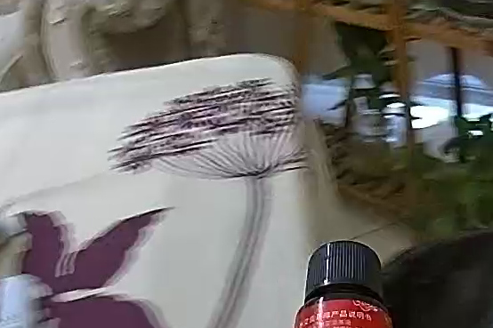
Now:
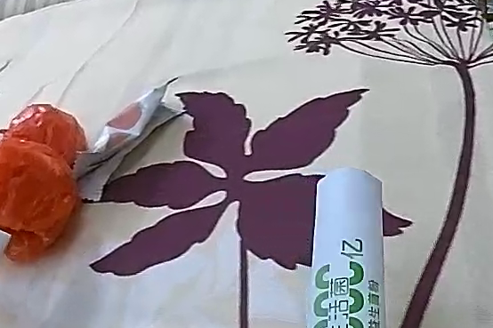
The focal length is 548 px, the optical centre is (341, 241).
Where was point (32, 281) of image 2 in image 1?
out of view
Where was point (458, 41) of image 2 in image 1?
[262, 149]
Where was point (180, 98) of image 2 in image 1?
[20, 217]
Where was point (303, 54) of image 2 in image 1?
[125, 171]
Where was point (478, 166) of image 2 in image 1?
[255, 278]
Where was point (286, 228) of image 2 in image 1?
out of view
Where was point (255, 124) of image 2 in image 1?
[79, 244]
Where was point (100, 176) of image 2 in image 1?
out of view
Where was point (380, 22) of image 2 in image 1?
[196, 134]
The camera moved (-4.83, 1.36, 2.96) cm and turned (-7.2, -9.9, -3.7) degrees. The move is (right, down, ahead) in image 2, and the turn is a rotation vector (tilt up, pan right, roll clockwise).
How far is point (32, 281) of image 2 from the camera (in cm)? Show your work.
Same point in image 1: out of view, so can't triangulate
Estimated depth ≈ 18.5 cm
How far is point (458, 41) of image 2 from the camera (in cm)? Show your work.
Same point in image 1: (262, 149)
Lens distortion: too large to triangulate
Estimated depth ≈ 26.5 cm
